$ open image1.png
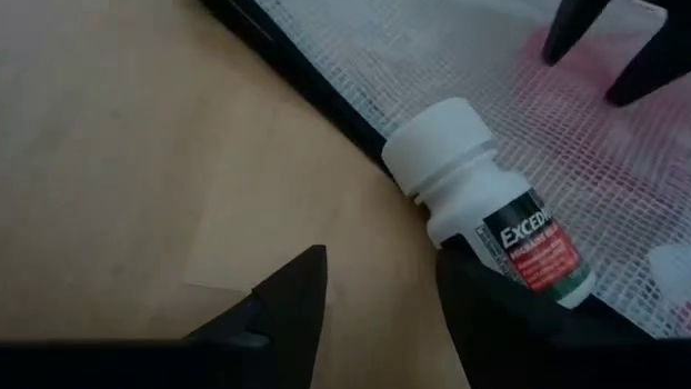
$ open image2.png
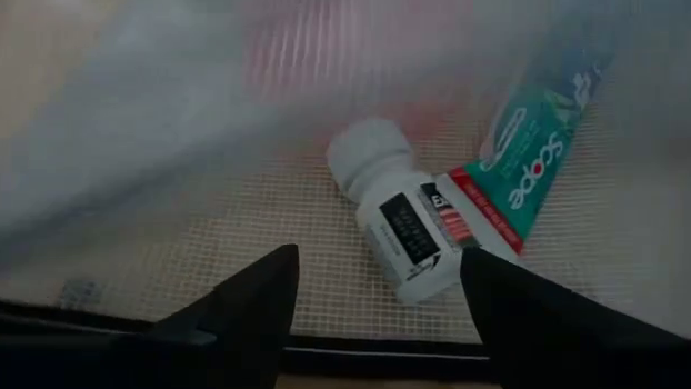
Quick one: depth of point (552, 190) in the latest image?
16.7 centimeters or so.
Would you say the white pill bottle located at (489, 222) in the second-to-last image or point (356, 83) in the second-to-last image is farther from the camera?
Point (356, 83) in the second-to-last image is further.
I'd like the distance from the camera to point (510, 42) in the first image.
About 17.3 centimeters.
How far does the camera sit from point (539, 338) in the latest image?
The camera is 7.0 centimeters from point (539, 338) in the latest image.
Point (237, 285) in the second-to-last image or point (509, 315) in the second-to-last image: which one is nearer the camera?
Should be point (509, 315) in the second-to-last image.
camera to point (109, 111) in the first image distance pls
Maybe 10.3 centimeters.
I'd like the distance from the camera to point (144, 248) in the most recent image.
15.9 centimeters, roughly.
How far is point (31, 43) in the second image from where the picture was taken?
Its depth is about 21.3 centimeters.
